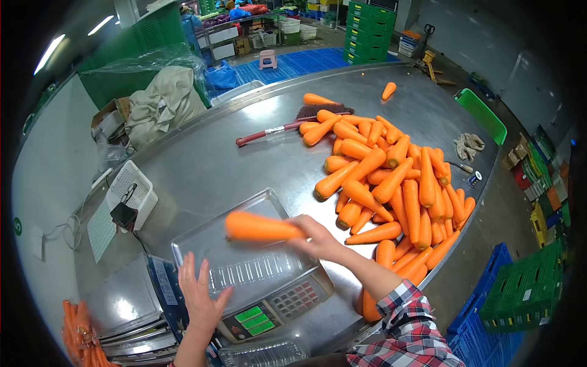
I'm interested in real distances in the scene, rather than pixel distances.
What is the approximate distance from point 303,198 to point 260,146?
0.28m

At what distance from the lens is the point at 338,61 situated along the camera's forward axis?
2317 millimetres

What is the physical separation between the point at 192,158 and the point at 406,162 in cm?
81.1

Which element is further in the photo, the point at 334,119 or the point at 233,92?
the point at 233,92

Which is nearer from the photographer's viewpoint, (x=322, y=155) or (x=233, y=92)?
(x=322, y=155)

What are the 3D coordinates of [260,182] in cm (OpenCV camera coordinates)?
(-12.4, -1.6, 64.6)

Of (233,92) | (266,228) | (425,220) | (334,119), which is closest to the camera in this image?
(266,228)

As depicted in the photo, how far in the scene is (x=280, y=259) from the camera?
1.371 feet

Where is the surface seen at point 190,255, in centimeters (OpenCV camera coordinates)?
(-19.1, 12.4, 28.6)

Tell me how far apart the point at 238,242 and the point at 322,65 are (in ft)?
8.55

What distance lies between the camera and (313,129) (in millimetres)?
695

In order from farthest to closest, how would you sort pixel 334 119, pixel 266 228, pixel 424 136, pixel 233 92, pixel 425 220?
pixel 233 92 → pixel 424 136 → pixel 334 119 → pixel 425 220 → pixel 266 228

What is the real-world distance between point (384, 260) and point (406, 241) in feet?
0.36

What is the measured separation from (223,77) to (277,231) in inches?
87.18

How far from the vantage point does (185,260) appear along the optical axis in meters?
0.28

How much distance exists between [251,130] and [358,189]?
51.4 cm

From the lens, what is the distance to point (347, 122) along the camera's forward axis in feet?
2.31

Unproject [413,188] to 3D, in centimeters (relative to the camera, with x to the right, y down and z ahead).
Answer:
(34.1, 0.5, 47.3)

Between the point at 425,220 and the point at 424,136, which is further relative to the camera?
the point at 424,136

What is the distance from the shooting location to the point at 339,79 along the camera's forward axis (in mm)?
963

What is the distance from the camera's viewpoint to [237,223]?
13.95 inches

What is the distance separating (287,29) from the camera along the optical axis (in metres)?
2.74

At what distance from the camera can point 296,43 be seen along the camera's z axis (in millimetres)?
3109
